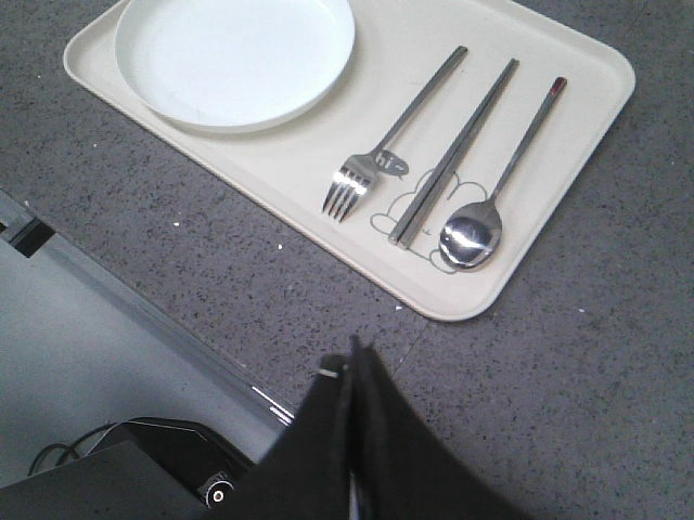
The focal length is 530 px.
> Could you estimate how far the point at 183,193 is from the camera (inches)? Roughly is fine.
15 in.
> Has the point at 399,128 got more than 30 in of space between it and the camera? Write 1 for yes and 0 for no.
0
> For this image, determine the depth of the point at 490,230. [inches] Roughly is fine.
14 in.
> The point at 312,302 is how far from the camera (inches)? Roughly is fine.
13 in.
> depth of the point at 351,443
[inches] Roughly is fine.
4 in.
